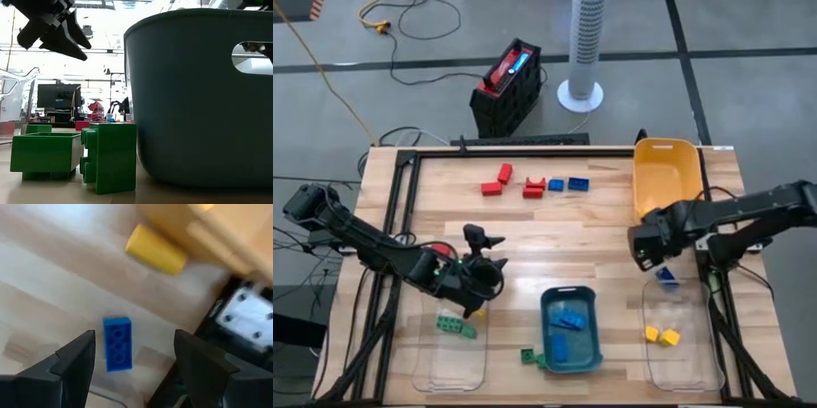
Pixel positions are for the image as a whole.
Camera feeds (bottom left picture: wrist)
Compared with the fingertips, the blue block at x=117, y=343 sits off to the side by 0.009 m left.
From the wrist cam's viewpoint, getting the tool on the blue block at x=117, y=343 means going down.
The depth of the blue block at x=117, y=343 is 0.224 m.
